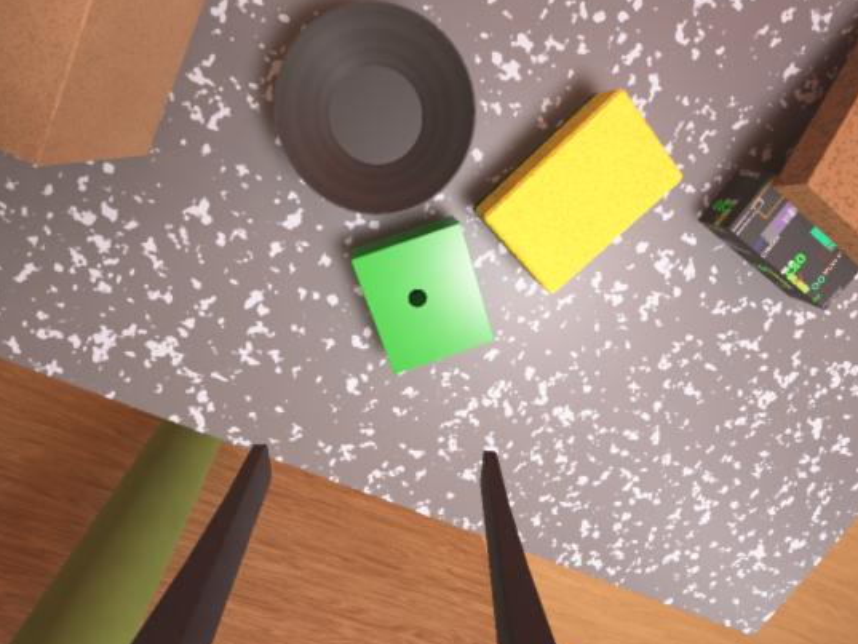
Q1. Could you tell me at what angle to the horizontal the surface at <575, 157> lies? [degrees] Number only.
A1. 0

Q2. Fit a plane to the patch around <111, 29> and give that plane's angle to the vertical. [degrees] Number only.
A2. 0

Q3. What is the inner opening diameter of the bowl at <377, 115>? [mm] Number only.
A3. 111

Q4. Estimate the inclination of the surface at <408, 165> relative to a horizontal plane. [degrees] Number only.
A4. 38

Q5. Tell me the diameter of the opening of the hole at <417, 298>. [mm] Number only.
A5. 12

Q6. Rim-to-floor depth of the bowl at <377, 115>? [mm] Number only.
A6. 24

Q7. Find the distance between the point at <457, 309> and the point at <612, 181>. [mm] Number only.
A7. 124

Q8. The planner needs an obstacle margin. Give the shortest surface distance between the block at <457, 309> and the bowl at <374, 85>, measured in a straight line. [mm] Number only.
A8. 17

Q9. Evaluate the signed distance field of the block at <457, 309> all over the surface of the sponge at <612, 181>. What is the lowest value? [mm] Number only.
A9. 15

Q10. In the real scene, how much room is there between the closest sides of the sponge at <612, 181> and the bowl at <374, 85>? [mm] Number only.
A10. 28

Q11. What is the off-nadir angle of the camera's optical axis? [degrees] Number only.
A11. 22

